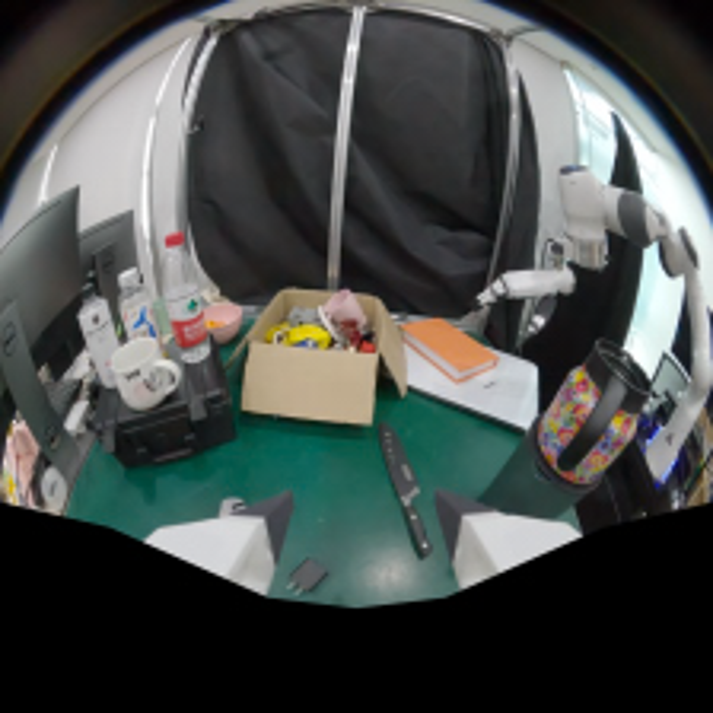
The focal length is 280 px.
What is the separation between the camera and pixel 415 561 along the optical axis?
30.3cm

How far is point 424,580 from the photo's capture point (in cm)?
27.7

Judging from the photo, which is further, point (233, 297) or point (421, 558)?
point (233, 297)

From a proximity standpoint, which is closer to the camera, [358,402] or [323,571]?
[323,571]

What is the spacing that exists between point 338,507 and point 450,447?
0.771 feet

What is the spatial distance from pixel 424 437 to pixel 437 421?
5.3 cm

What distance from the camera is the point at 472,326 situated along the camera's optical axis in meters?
0.857

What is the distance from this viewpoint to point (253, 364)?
18.89 inches

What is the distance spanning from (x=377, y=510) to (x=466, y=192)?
823 millimetres

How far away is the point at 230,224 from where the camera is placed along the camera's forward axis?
0.717 metres

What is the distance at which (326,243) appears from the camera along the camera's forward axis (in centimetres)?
74.7

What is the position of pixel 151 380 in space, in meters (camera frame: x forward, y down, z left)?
(0.304, 0.030, 0.281)

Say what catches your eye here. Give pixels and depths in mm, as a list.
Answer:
- green tabletop (342, 494): 392 mm

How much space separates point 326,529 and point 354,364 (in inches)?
11.00

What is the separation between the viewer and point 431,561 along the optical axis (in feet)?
0.990

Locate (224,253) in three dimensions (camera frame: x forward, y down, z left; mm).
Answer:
(770, -336, 421)

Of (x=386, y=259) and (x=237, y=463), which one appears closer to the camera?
(x=237, y=463)

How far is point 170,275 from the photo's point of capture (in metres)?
0.333
